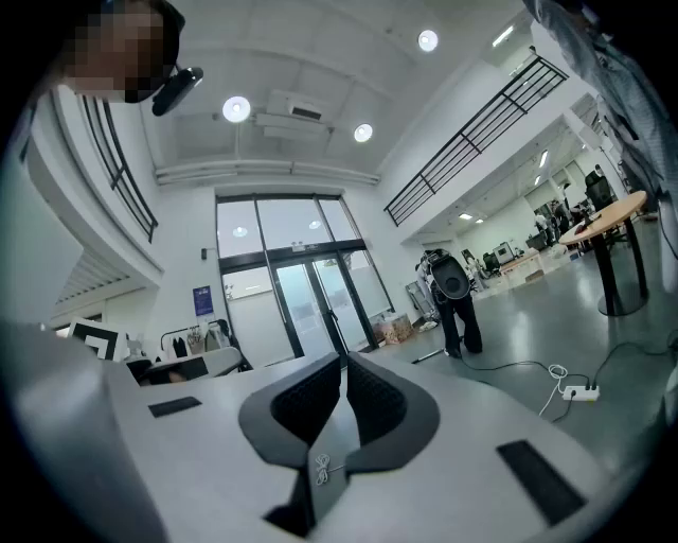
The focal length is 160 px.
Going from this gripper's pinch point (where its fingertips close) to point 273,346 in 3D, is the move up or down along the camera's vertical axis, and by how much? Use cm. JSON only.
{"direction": "down", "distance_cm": 124.2}

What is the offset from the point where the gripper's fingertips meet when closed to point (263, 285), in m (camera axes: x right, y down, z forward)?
(-1.521, 0.190, 2.761)

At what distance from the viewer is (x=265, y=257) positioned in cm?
302.2

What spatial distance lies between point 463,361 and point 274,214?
173.49 inches

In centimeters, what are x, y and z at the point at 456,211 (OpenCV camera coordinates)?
(341.6, -187.0, 412.9)

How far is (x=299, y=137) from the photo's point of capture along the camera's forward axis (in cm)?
321.5

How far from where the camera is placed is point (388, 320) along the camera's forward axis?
3365 mm

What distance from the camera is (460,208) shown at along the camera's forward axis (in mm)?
4006

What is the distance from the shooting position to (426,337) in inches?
107.87

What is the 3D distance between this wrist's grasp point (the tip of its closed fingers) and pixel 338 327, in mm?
3296

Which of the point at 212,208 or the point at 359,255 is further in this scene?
the point at 359,255

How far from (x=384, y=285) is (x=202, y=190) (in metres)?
4.848

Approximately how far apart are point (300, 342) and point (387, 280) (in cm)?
254.4

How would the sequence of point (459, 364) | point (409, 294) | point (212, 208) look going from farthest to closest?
1. point (409, 294)
2. point (212, 208)
3. point (459, 364)

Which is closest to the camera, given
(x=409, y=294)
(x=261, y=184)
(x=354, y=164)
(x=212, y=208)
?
(x=212, y=208)

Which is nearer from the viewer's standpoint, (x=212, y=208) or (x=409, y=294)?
(x=212, y=208)

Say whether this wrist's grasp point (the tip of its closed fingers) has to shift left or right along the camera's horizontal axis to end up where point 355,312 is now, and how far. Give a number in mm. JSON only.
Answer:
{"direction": "right", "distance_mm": 274}

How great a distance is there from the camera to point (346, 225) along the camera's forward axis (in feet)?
15.008

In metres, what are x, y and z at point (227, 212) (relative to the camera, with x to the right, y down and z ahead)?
(-2.611, -1.358, 3.024)

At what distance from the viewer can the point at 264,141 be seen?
3319 mm

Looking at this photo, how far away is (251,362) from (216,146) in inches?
193.67

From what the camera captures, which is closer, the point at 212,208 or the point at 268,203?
the point at 212,208

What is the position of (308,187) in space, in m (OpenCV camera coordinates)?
(-0.965, -2.387, 4.103)

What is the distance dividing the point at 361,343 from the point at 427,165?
4896mm

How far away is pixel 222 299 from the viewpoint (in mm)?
2225

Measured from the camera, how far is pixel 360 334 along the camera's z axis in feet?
11.204

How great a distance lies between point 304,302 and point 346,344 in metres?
1.228
